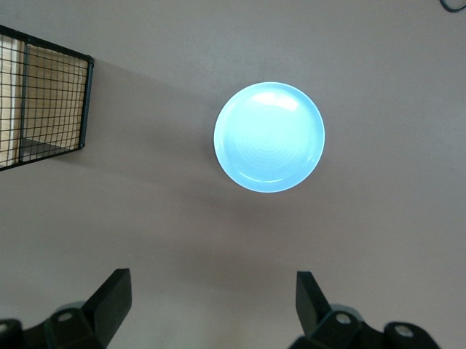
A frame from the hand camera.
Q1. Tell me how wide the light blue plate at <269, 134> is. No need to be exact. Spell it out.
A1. Eighteen centimetres

